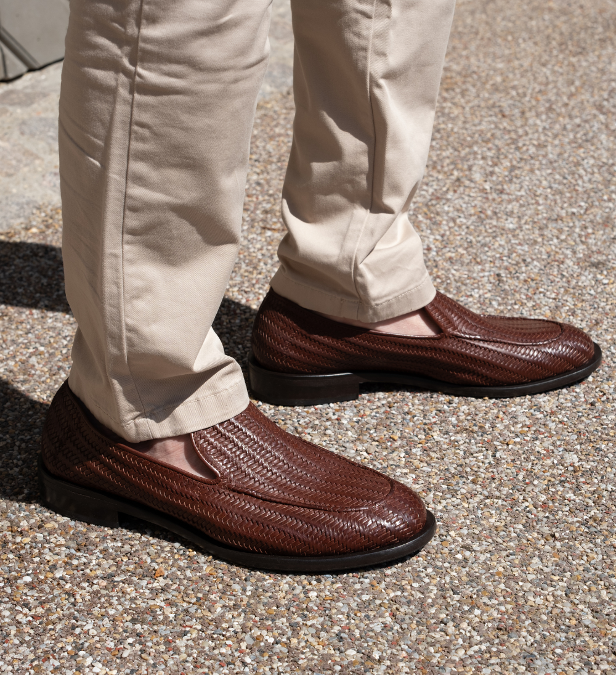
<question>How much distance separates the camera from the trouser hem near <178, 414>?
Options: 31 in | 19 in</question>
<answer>31 in</answer>
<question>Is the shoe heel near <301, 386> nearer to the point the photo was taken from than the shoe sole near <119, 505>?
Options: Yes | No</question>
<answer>No</answer>
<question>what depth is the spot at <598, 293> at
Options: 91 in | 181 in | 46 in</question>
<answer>46 in</answer>
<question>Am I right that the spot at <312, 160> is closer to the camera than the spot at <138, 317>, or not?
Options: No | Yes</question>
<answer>No</answer>
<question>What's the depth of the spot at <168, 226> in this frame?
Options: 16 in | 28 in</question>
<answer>28 in</answer>
